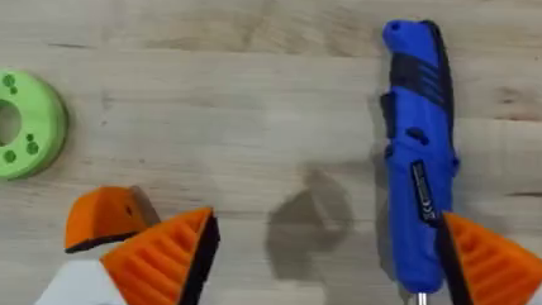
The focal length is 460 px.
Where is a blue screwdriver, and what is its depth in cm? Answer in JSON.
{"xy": [415, 155], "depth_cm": 33.5}
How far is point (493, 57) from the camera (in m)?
0.376
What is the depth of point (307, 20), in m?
0.381
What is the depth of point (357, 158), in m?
0.378
